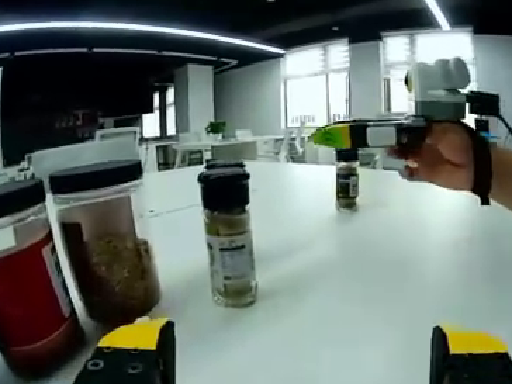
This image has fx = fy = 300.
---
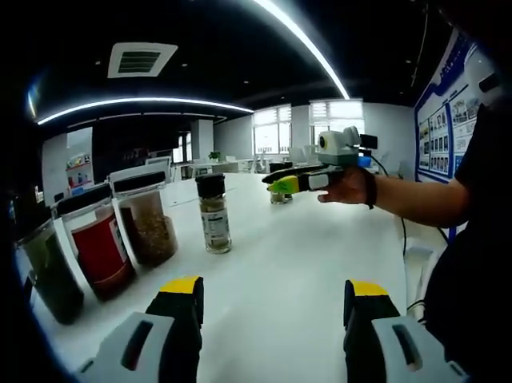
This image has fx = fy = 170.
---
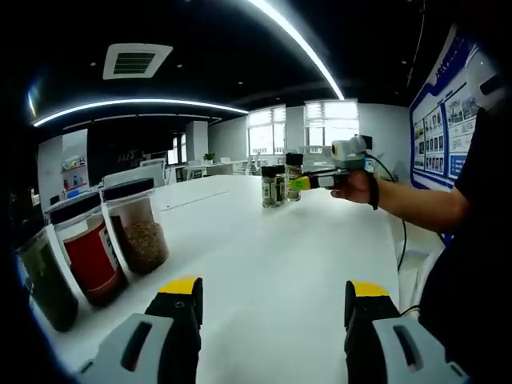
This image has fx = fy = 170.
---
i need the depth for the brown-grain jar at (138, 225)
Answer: 0.5ft.
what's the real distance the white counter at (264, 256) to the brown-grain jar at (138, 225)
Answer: 0.6ft.
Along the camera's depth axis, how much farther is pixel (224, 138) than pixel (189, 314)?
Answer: 19.6ft.
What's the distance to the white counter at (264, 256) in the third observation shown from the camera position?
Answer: 0.8ft.
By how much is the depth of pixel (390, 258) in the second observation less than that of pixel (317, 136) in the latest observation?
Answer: 13.6ft.
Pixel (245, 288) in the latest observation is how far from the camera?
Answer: 0.5ft.
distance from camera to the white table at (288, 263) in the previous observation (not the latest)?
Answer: 0.7ft.
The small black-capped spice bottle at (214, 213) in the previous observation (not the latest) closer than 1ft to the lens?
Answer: Yes.
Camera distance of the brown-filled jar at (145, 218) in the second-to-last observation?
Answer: 0.6ft.
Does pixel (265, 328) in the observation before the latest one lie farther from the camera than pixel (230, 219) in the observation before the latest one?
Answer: No.
